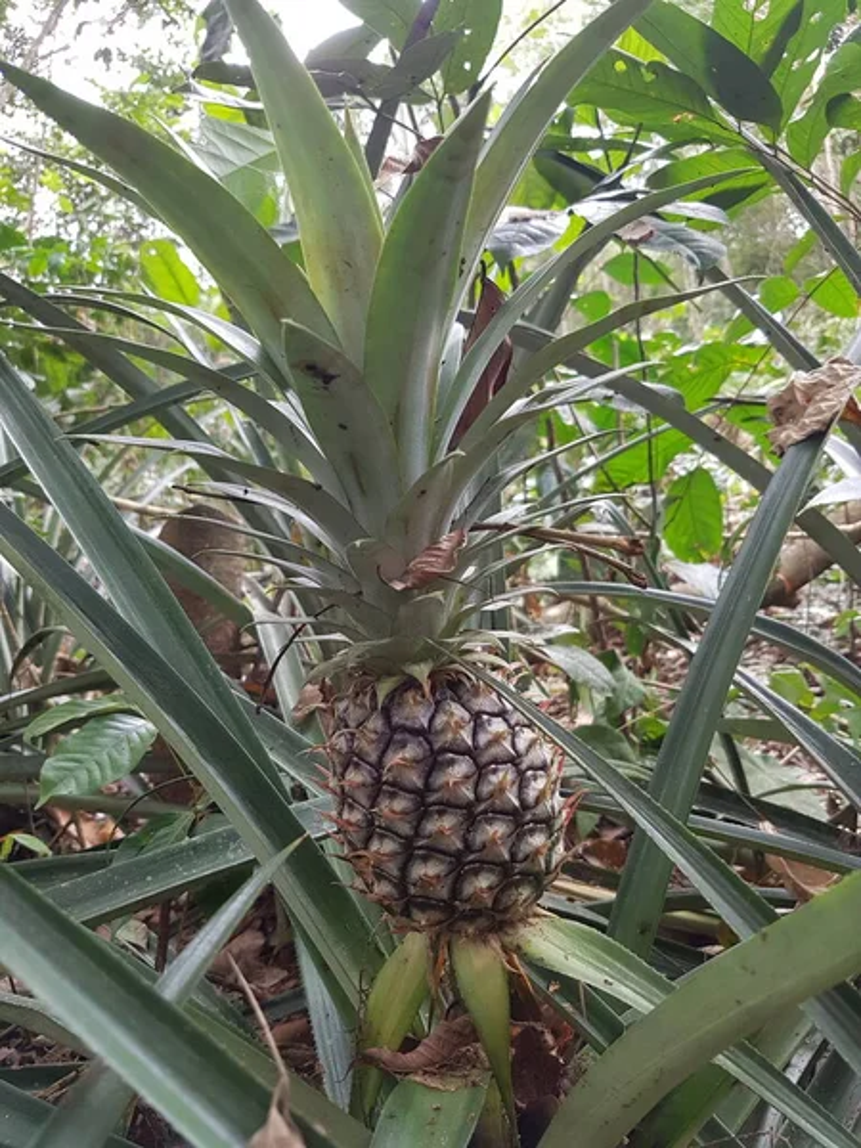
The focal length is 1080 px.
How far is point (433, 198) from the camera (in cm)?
45.6
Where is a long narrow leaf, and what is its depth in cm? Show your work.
Pixel: (710, 691)
Opposite edges: (622, 940), (817, 435)
Apparent size = √((817 − 622)² + (940 − 435)²) = 541 px
Physical size ≈ 28.4 cm
Depth = focal length × physical size ÷ apparent size = 1080 × 28.4 ÷ 541 = 56.7 cm
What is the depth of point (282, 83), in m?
0.482
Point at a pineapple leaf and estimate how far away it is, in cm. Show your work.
Pixel: (419, 291)
Opposite edges: (404, 479), (473, 104)
Apparent size = √((473 − 404)² + (479 − 104)²) = 381 px
Physical size ≈ 17.1 cm
Depth = focal length × physical size ÷ apparent size = 1080 × 17.1 ÷ 381 = 48.5 cm
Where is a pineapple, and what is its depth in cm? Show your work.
Pixel: (444, 802)
Opposite edges: (372, 678), (513, 923)
Apparent size = √((513 − 372)² + (923 − 678)²) = 283 px
Physical size ≈ 13.6 cm
Depth = focal length × physical size ÷ apparent size = 1080 × 13.6 ÷ 283 = 51.9 cm
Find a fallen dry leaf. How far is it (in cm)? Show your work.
Pixel: (492, 368)
Opposite edges: (452, 448), (496, 286)
Apparent size = √((496 − 452)² + (448 − 286)²) = 168 px
Physical size ≈ 9.7 cm
Depth = focal length × physical size ÷ apparent size = 1080 × 9.7 ÷ 168 = 62.4 cm
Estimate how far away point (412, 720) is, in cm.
52.0
